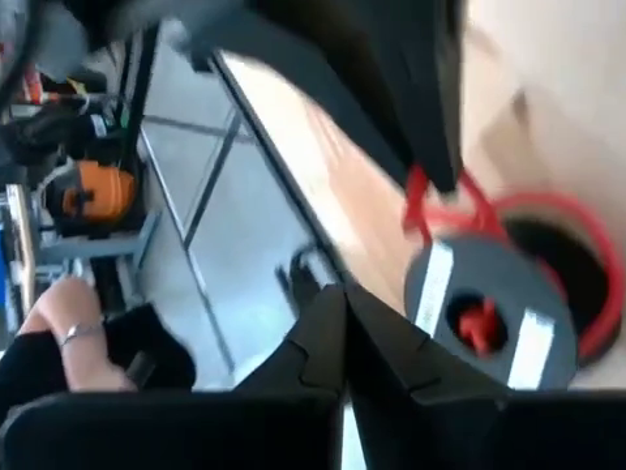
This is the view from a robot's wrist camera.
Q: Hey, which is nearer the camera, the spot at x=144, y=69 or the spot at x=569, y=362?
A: The spot at x=569, y=362
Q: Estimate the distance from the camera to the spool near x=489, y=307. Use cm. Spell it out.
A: Fifteen centimetres
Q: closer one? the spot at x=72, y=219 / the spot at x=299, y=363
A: The spot at x=299, y=363
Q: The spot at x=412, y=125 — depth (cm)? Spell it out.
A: Eleven centimetres
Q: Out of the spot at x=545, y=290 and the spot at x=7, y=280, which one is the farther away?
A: The spot at x=7, y=280
